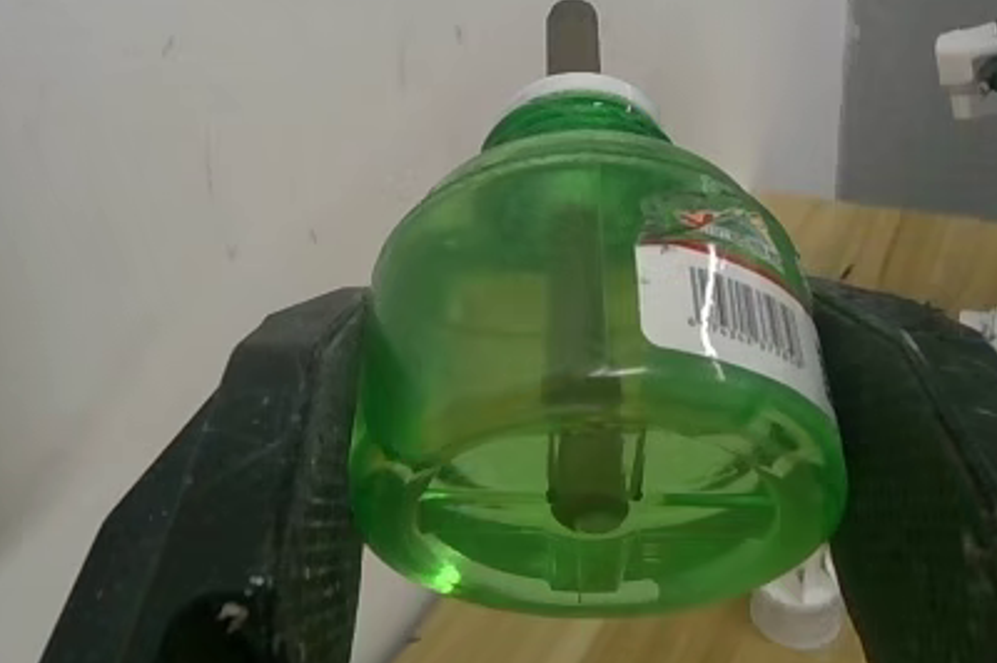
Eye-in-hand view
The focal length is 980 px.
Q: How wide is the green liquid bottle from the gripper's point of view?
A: Just about 4.0 cm.
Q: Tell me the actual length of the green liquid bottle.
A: Looks like 5.9 cm.
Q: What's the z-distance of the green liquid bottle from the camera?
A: It's about 7.1 cm away.
